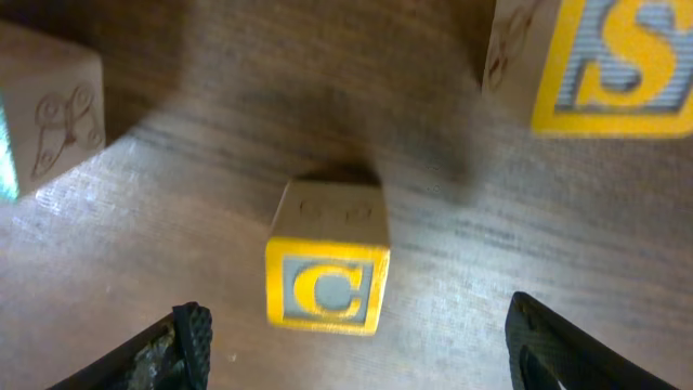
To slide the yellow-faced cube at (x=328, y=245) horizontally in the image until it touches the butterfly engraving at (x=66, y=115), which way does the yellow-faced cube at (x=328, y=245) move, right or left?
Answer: Left.
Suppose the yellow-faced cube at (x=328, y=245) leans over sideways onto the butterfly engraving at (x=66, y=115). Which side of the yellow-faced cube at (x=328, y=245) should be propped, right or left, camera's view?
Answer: Left.
